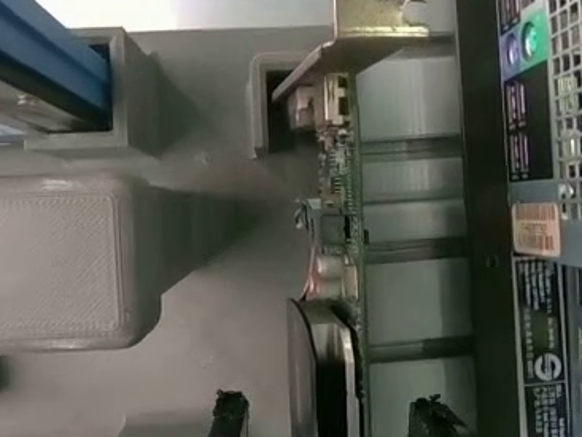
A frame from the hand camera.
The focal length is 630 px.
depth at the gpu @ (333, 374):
16 centimetres
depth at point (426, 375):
25 centimetres
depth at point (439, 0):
24 centimetres
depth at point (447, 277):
25 centimetres
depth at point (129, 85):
20 centimetres
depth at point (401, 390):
25 centimetres
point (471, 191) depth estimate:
23 centimetres
